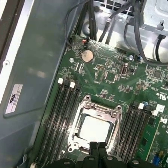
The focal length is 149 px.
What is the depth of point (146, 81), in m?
0.251
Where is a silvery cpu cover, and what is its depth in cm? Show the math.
Pixel: (99, 108)
Edges: (72, 123), (119, 127)
Size in the image = sqrt((119 - 72)^2 + (127 - 123)^2) = 47 px
Real size: about 7.9 cm
Distance = focal length * real size / size in the image = 149 * 7.9 / 47 = 25.0 cm
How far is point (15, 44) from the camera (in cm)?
10.6
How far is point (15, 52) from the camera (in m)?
0.107
